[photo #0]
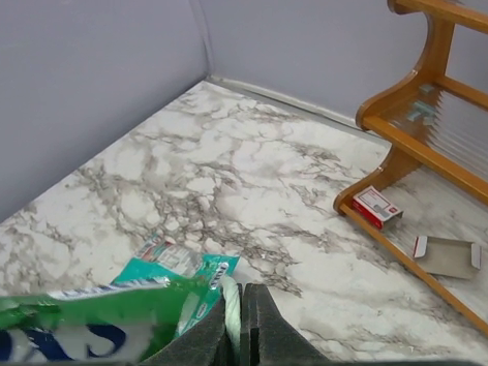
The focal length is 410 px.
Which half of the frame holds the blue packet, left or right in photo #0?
left
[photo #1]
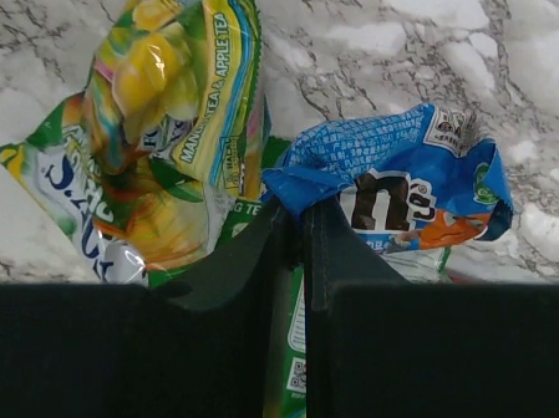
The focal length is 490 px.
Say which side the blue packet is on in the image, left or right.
right
